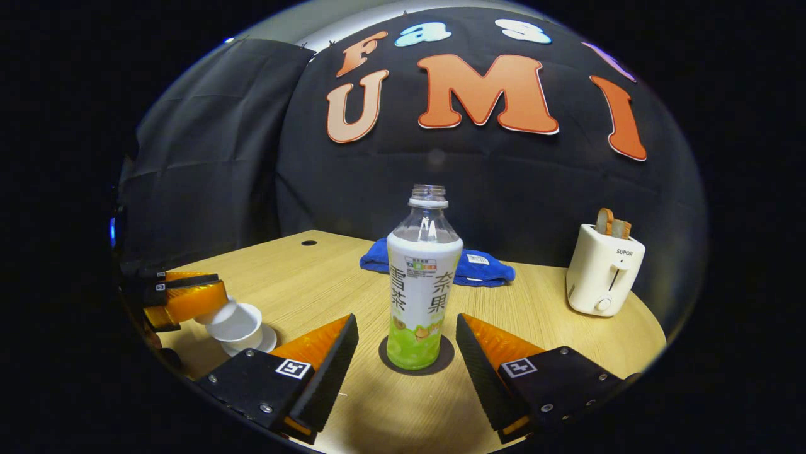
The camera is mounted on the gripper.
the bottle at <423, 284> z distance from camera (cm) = 13
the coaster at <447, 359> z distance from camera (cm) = 18
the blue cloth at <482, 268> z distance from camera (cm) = 38
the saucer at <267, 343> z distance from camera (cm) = 16
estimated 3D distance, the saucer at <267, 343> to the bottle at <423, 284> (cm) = 21
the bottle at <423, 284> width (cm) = 4
